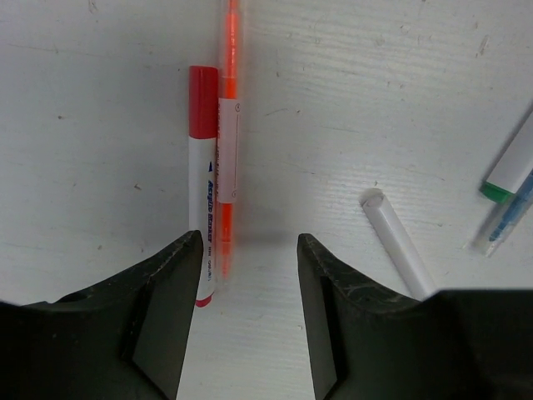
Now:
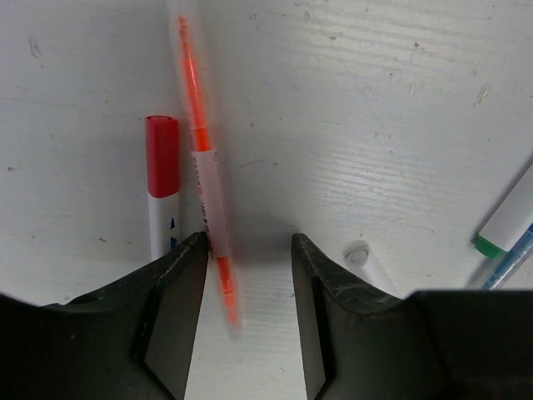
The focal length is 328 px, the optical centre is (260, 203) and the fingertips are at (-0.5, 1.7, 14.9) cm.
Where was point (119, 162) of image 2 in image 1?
[160, 109]
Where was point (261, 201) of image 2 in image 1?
[283, 148]
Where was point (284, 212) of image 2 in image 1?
[304, 159]
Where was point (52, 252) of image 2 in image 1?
[91, 200]
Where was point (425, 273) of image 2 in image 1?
[437, 223]
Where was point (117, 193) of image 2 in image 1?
[155, 140]
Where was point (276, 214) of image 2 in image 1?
[296, 161]
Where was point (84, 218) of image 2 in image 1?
[123, 165]
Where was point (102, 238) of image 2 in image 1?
[136, 186]
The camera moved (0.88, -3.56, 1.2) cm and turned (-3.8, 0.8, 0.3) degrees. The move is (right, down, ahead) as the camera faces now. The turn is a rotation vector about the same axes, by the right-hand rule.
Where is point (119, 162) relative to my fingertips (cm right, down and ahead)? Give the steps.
Match in image 1: (160, 109)
Lens distortion: small
With the camera's turn undone = (160, 109) rotated by (3.8, -0.8, -0.3) degrees = (152, 85)
Disparity in y = 85 - 162 = -77 px
Pixels from centre = 85 - 203 = -118 px
Depth = (focal length · move down - pixels from centre · move ahead) / disparity = (328 · (-3.56) - (-118) · 1.2) / (-77) = (-1167.68 - (-141.6)) / (-77) = -1026.08 / (-77) = 13.3 cm
Right of the camera = (x - centre x) · depth / focal length = (119 - 260) · 13.3 / 328 = -5.7 cm
Down from the camera = (y - centre y) · depth / focal length = (162 - 203) · 13.3 / 328 = -1.7 cm
Offset = (right, down, depth) - fingertips = (-5.7, -1.7, 13.3) - (-0.5, 1.7, 14.9) = (-5.2, -3.4, -1.6) cm
Is that point where the fingertips would close? no
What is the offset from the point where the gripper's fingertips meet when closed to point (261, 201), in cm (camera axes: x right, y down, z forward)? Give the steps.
Match in image 1: (283, 148)
Lens distortion: small
With the camera's turn undone = (283, 148) rotated by (3.8, -0.8, -0.3) degrees = (278, 125)
Disparity in y = 125 - 201 = -76 px
Pixels from centre = 125 - 203 = -78 px
Depth = (focal length · move down - pixels from centre · move ahead) / disparity = (328 · (-3.56) - (-78) · 1.2) / (-76) = (-1167.68 - (-93.6)) / (-76) = -1074.08 / (-76) = 14.1 cm
Right of the camera = (x - centre x) · depth / focal length = (261 - 260) · 14.1 / 328 = 0.0 cm
Down from the camera = (y - centre y) · depth / focal length = (201 - 203) · 14.1 / 328 = -0.1 cm
Offset = (right, down, depth) - fingertips = (0.0, -0.1, 14.1) - (-0.5, 1.7, 14.9) = (0.5, -1.8, -0.8) cm
Is that point where the fingertips would close? maybe
